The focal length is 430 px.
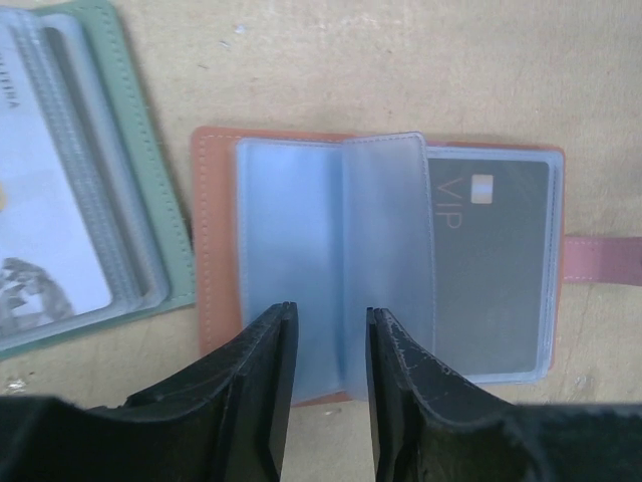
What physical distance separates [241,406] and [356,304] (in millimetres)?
77

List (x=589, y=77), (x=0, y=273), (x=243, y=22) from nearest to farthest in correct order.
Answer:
(x=0, y=273), (x=243, y=22), (x=589, y=77)

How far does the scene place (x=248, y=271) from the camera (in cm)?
15.0

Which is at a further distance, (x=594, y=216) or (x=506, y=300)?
(x=594, y=216)

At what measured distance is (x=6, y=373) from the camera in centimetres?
15.4

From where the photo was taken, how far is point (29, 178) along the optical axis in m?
0.133

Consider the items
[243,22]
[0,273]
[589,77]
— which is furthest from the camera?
[589,77]

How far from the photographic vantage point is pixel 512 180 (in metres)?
0.162

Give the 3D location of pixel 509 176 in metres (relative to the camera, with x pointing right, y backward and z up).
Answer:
(0.073, -0.162, 0.025)

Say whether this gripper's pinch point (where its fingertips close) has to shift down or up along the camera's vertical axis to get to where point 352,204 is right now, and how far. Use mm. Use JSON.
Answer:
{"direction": "up", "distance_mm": 38}

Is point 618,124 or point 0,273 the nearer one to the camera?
point 0,273

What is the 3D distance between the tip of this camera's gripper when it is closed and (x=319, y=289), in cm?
1.1

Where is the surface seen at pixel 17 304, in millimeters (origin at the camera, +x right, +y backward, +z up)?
(-91, -136, -19)

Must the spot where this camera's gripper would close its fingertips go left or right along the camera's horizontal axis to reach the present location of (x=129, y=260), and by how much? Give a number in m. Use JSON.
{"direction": "left", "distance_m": 0.065}

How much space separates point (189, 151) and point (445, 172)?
9.4 cm

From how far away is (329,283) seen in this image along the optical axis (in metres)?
0.154

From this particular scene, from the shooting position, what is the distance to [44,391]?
0.157 metres

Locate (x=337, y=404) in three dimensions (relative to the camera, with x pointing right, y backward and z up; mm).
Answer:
(7, -180, -69)

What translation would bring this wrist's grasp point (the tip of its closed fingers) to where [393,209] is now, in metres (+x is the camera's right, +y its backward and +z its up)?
(0.022, -0.001, 0.037)

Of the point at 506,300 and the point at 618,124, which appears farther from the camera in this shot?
the point at 618,124

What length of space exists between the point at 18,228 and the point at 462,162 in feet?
0.485

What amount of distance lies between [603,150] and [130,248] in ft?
0.683

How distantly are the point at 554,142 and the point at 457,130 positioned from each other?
50 millimetres

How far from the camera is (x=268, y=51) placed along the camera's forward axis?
160 mm

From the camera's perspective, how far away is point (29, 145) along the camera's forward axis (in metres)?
0.132

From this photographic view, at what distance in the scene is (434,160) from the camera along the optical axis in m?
0.159

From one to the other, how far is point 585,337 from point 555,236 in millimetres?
72
